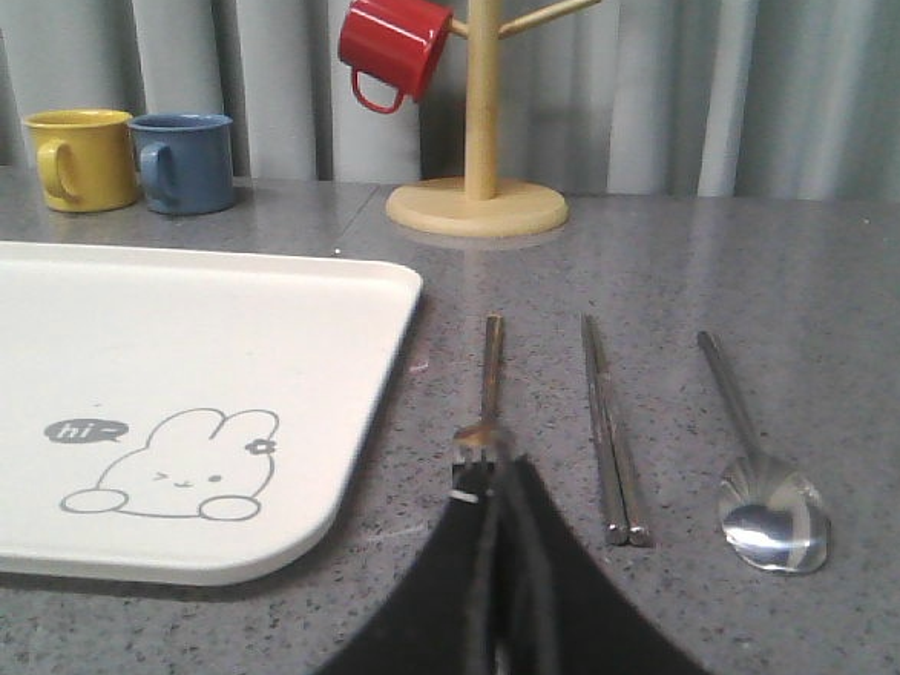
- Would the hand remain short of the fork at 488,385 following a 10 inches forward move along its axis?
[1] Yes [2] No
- 2
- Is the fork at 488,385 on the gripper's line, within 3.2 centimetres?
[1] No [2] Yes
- 1
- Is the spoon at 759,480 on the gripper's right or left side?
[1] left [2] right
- 2
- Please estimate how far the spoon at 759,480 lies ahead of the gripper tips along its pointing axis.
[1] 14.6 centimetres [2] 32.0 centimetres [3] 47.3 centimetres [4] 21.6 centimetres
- 1
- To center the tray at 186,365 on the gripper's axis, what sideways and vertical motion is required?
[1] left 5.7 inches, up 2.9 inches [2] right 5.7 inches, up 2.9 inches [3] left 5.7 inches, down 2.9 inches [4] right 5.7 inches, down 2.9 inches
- 3
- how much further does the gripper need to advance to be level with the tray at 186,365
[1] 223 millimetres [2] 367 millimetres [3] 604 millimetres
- 1
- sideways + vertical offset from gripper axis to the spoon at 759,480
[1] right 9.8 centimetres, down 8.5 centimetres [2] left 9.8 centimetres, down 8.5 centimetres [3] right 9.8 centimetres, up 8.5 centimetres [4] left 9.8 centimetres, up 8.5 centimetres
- 1
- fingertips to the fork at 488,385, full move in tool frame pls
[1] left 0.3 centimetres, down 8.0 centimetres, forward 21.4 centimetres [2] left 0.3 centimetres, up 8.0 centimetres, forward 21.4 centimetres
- 1
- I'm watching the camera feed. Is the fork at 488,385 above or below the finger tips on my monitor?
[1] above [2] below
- 1
